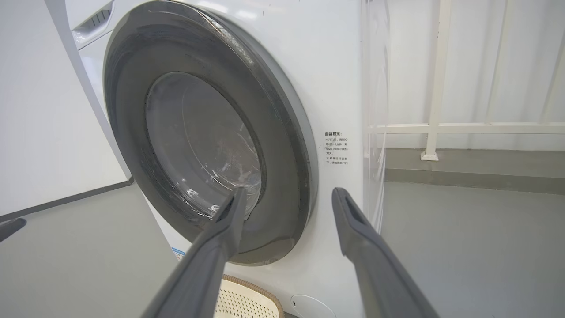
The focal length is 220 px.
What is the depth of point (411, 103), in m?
0.86
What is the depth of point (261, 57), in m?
0.23
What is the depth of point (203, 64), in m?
0.27
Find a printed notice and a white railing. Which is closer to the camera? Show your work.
Printed notice: pixel (336, 147), depth ≈ 26.8 cm
White railing: pixel (432, 128), depth ≈ 84.2 cm
Depths: 26.8 < 84.2
Closer: printed notice
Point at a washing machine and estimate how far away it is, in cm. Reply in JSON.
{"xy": [224, 76], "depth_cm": 26.1}
